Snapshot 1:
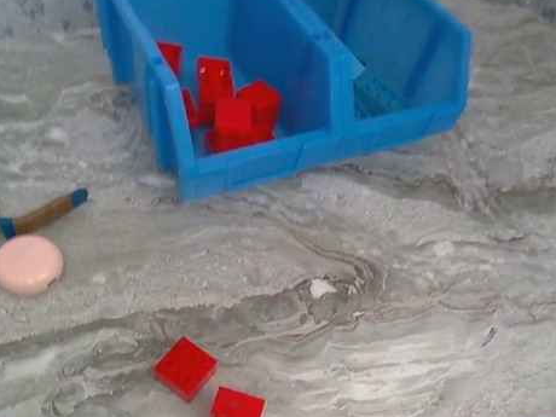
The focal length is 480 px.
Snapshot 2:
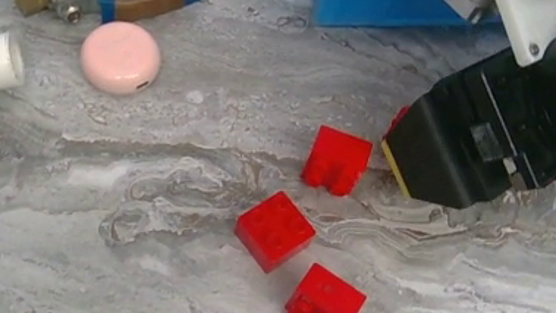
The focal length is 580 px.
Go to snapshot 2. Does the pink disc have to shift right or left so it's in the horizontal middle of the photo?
right
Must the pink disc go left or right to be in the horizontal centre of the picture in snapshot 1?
right
